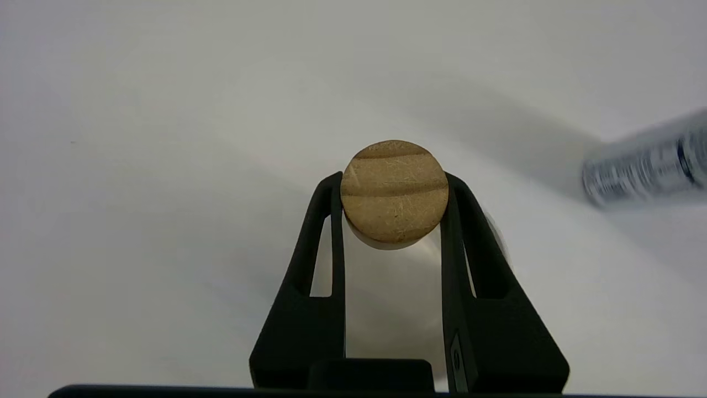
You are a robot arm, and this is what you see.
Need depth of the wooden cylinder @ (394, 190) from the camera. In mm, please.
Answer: 122 mm
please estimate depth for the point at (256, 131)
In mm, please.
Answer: 267 mm
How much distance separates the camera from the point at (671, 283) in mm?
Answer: 270 mm
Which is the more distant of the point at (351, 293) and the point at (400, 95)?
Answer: The point at (400, 95)
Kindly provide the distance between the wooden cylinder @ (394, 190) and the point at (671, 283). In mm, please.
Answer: 278 mm
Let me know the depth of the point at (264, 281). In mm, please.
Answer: 250 mm
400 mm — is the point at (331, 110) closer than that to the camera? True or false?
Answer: True
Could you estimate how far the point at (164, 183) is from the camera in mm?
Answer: 256 mm
